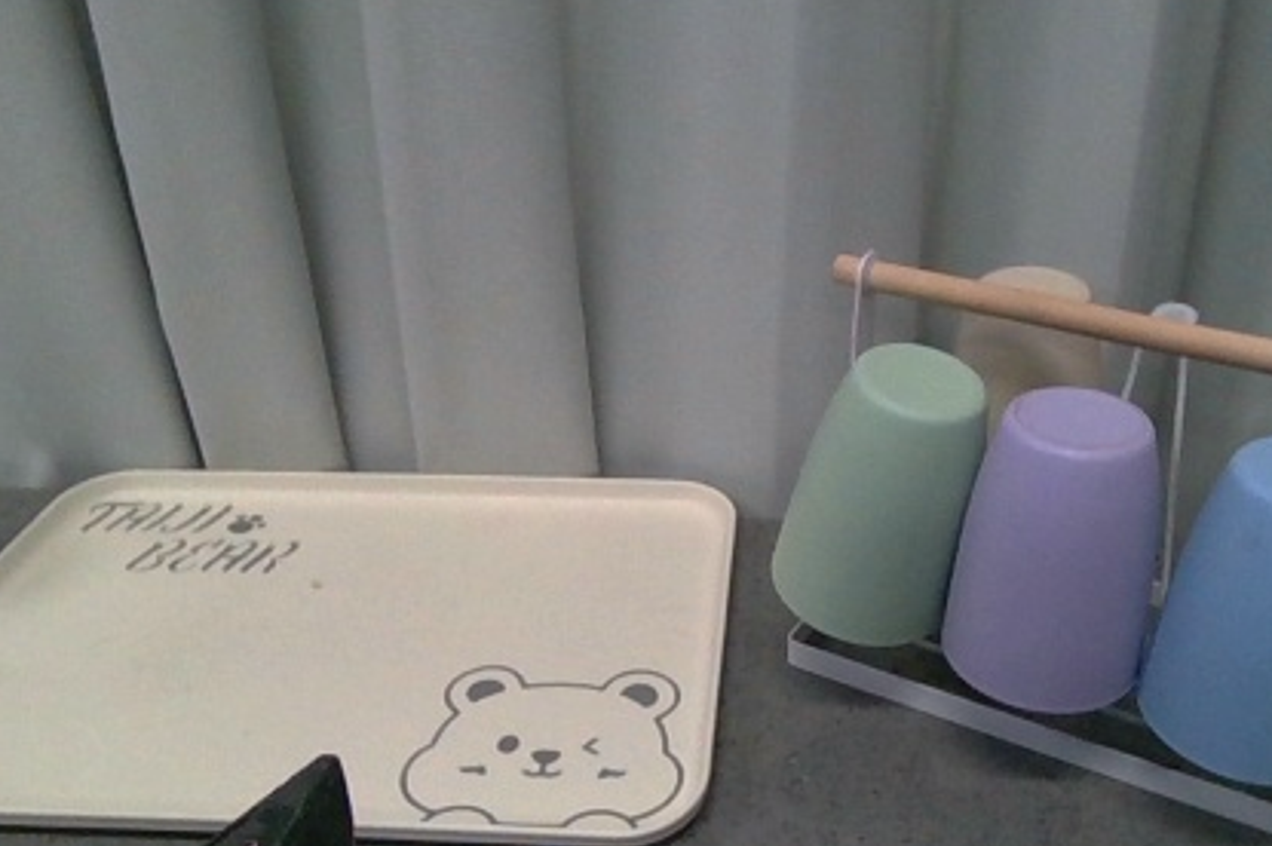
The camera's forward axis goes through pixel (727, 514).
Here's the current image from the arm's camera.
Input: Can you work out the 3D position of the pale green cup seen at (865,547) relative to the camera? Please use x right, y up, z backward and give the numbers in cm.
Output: (5.4, -1.3, -48.2)
